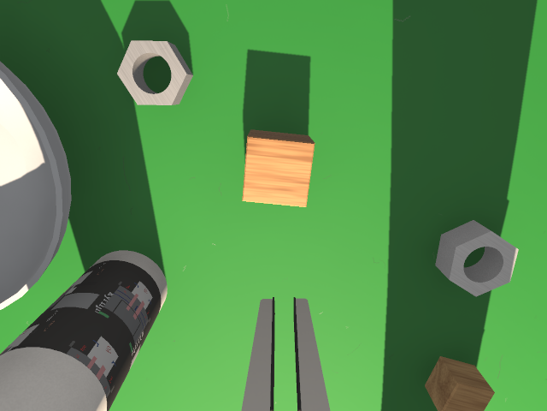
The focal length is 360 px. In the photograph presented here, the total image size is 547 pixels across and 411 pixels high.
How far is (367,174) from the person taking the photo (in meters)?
0.228

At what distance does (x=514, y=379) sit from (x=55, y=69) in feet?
1.235

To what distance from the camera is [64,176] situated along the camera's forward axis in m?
0.181

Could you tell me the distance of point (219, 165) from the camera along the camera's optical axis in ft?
0.740

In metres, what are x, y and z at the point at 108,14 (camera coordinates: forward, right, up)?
(0.201, -0.091, 0.105)

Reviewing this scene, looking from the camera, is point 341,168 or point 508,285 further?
point 508,285

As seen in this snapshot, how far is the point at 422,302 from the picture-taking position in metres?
0.255

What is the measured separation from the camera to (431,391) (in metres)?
0.265

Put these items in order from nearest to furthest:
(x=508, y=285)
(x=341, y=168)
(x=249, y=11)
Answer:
(x=249, y=11) < (x=341, y=168) < (x=508, y=285)

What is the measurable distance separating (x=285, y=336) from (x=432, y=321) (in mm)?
106

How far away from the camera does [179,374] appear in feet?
0.891

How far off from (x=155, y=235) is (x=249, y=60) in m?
0.125

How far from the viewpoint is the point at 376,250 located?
0.797 feet

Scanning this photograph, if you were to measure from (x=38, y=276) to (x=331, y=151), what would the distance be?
17.6cm

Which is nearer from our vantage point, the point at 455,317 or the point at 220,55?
the point at 220,55

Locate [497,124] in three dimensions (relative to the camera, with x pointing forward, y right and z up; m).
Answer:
(0.219, 0.135, 0.049)

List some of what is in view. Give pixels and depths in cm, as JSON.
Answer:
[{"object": "block", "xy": [278, 168], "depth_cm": 19.1}, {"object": "bottle", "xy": [85, 338], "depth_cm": 16.2}, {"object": "cube", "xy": [458, 386], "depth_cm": 24.2}, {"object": "nut", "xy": [136, 73], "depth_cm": 19.9}]

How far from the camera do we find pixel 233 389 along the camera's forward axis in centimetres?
27.6
